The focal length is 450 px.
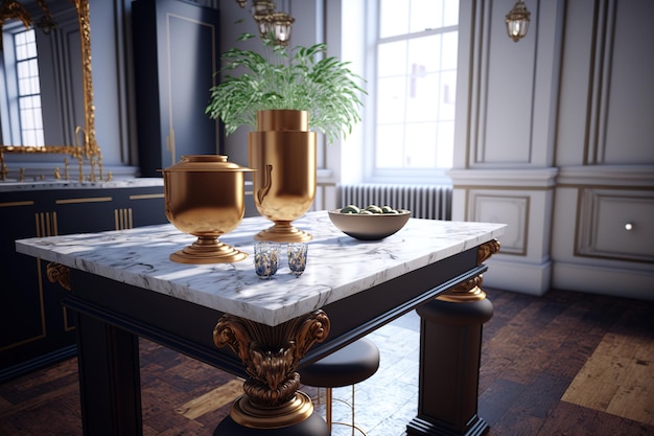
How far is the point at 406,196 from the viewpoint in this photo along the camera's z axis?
4.50 meters

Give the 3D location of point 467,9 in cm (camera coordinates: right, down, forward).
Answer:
(125, -184, 398)

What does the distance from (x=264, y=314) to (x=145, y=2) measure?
474 centimetres

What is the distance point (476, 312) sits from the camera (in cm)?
162

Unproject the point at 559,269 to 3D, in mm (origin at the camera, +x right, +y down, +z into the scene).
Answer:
(2017, 444, 3900)

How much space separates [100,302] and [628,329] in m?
3.20

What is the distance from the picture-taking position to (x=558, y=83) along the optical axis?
3.76 metres

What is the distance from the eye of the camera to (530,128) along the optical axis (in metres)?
3.79

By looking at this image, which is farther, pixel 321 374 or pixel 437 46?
pixel 437 46

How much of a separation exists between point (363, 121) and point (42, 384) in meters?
3.92

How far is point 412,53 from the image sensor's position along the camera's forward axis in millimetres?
4812

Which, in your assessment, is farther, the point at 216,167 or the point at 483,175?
the point at 483,175

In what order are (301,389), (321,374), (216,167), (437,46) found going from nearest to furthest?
(216,167)
(321,374)
(301,389)
(437,46)

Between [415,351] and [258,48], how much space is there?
387 centimetres

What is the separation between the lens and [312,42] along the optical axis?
15.7ft

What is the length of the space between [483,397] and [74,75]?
4210 millimetres

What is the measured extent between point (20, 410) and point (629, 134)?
436 centimetres

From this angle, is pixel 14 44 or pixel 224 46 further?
pixel 224 46

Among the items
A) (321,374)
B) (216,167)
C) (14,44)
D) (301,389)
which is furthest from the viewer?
(14,44)

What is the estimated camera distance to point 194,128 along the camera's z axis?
486cm

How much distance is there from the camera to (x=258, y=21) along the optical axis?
266 centimetres

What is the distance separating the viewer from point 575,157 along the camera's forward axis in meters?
3.76

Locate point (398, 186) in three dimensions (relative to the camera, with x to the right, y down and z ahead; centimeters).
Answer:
(73, -32, 459)
